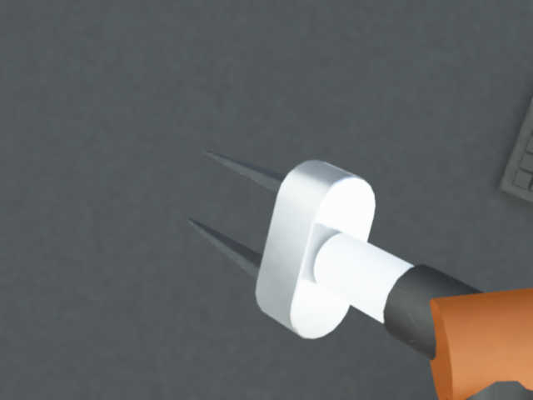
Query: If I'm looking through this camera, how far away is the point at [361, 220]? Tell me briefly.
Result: Maybe 63.6 centimetres.
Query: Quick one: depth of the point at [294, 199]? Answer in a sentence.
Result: The camera is 62.3 centimetres from the point at [294, 199].
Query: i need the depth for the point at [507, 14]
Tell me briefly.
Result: Looks like 101.1 centimetres.
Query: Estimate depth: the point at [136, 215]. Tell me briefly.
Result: Somewhere near 98.1 centimetres.
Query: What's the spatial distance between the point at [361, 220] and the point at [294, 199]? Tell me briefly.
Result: Roughly 5.0 centimetres.
